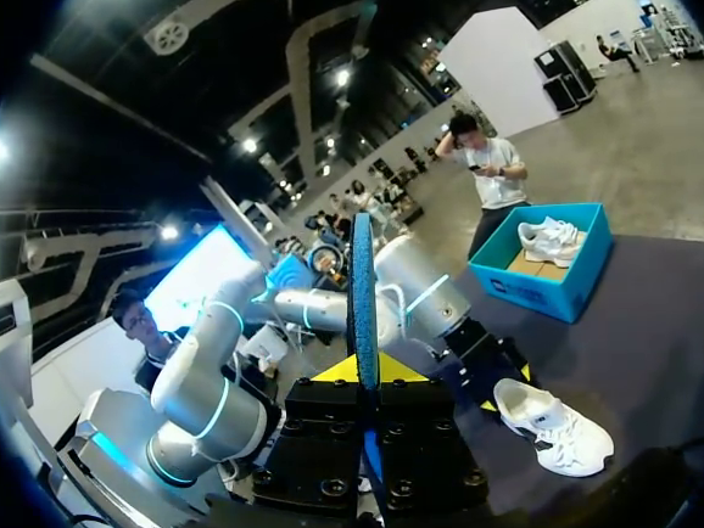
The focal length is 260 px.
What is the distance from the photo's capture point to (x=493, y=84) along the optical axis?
161.01 inches

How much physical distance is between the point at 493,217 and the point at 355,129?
643.5cm

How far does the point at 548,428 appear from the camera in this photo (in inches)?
10.25

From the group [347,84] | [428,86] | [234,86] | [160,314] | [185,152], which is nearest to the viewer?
[160,314]

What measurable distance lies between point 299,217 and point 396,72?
16.767 feet

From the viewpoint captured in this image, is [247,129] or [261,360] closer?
[261,360]

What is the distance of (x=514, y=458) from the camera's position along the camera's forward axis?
1.023 feet

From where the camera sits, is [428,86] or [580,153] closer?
[580,153]

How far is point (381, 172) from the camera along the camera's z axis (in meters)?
6.76

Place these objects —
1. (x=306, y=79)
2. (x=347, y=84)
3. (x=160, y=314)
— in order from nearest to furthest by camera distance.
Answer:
(x=160, y=314) → (x=306, y=79) → (x=347, y=84)

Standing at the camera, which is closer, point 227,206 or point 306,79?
point 306,79

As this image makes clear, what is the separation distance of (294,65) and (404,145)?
149.95 inches

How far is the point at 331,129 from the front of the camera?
6.78 m

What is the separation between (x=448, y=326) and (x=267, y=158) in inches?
293.11

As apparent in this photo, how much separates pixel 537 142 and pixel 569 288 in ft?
15.12

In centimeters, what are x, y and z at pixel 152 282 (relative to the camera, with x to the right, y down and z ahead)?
(-527.8, 51.2, 525.6)

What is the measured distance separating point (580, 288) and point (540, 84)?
19.096 ft

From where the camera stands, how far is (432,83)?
5430mm

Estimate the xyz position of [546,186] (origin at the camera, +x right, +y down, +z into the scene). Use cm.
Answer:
(224.5, -90.5, 225.9)

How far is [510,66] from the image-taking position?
3423 mm

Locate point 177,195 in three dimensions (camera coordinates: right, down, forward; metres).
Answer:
(-4.399, -1.674, 5.158)

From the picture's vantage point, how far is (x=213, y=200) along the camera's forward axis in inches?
232.78

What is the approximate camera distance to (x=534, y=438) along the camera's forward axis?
0.978ft
